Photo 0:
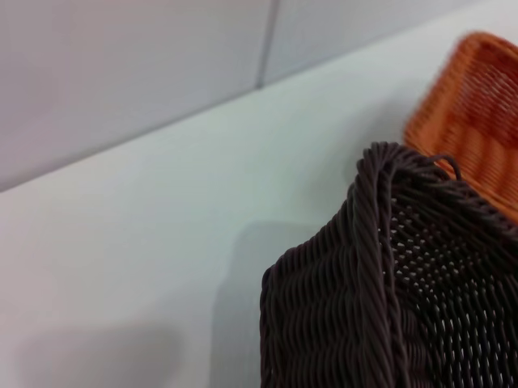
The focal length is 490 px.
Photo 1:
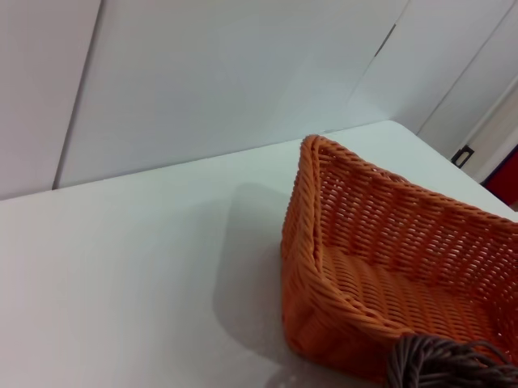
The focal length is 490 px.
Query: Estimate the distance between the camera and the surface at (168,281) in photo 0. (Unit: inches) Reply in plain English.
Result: The photo places the surface at (168,281) in photo 0 at a depth of 15.3 inches.
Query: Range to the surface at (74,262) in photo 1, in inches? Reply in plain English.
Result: The surface at (74,262) in photo 1 sits 13.3 inches from the camera.
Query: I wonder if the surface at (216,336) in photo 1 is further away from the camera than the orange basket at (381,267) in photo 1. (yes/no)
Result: No.
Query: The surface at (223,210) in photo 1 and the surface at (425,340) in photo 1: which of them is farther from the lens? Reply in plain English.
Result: Of the pair the surface at (223,210) in photo 1 and the surface at (425,340) in photo 1, the one farther out is the surface at (223,210) in photo 1.
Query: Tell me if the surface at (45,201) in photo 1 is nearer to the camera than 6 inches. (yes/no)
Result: No.
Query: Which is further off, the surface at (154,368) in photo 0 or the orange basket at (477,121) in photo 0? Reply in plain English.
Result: As for the surface at (154,368) in photo 0 and the orange basket at (477,121) in photo 0, the farther away is the orange basket at (477,121) in photo 0.
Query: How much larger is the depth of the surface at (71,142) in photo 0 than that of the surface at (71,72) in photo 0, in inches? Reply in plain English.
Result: From the viewpoint, the surface at (71,142) in photo 0 is farther than the surface at (71,72) in photo 0 by approximately 2.3 inches.
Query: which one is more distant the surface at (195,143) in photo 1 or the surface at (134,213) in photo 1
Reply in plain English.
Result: Of the two, the surface at (195,143) in photo 1 and the surface at (134,213) in photo 1, the farther is the surface at (195,143) in photo 1.
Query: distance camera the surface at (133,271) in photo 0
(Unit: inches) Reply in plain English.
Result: The estimated depth of the surface at (133,271) in photo 0 from the camera is 15.3 inches.
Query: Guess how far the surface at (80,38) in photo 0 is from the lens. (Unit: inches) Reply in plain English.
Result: From where the picture was taken, the surface at (80,38) in photo 0 is about 13.6 inches away.
